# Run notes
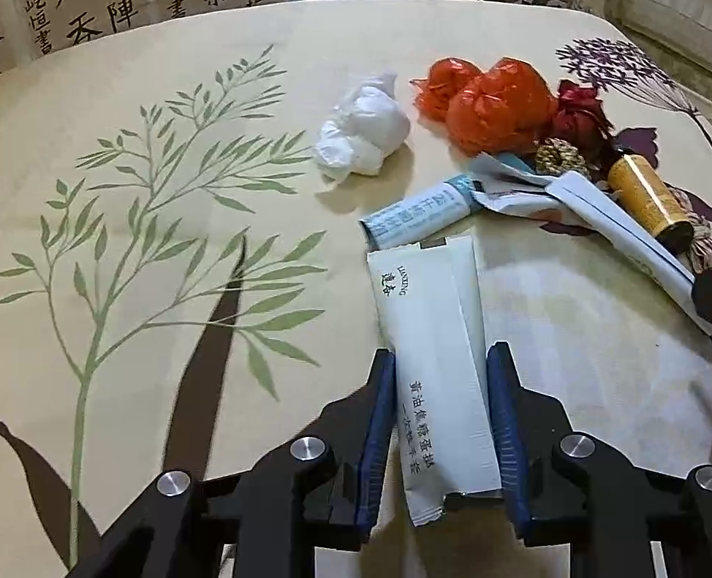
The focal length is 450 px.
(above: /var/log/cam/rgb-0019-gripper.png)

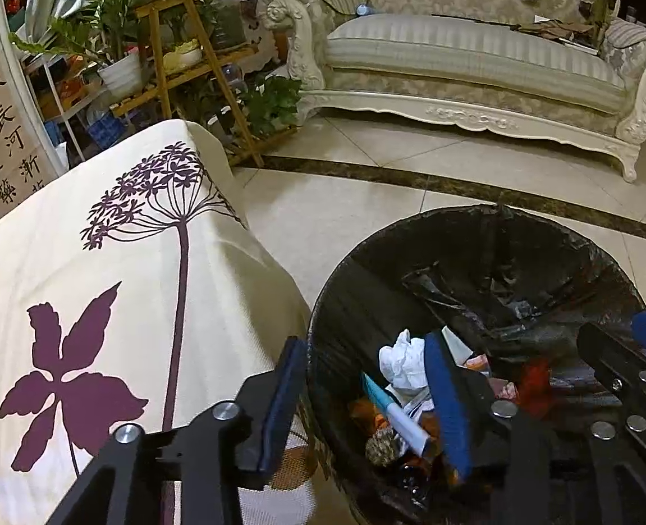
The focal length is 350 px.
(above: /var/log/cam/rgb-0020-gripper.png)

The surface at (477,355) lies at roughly 27 centimetres from the camera.
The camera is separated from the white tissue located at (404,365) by 24 centimetres.
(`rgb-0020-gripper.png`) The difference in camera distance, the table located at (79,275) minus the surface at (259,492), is 9 centimetres.
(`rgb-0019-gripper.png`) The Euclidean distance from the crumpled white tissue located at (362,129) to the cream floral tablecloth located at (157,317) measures 12 centimetres.
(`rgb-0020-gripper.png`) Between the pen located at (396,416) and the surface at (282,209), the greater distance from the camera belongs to the surface at (282,209).
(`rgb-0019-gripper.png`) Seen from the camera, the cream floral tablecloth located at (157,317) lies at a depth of 17 centimetres.
